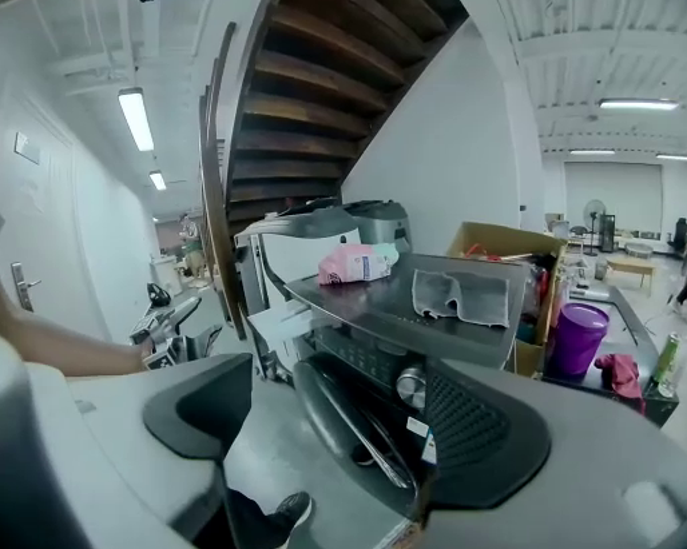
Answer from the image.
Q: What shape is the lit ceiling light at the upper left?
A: It is a long, narrow rectangle.
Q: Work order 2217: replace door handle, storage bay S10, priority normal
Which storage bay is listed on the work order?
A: The work order lists storage bay S10.
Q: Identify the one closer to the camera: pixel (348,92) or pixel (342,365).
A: Pixel (342,365)
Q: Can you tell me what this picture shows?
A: It shows a wide-angle view of a white workshop-like room with a dark wooden staircase, an appliance with a pink and white package and a grey cloth on top, a cardboard box, a purple bucket, and a gripper in the foreground.
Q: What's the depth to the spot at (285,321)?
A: 497 millimetres
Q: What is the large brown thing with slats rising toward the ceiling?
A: It is a staircase seen from underneath.
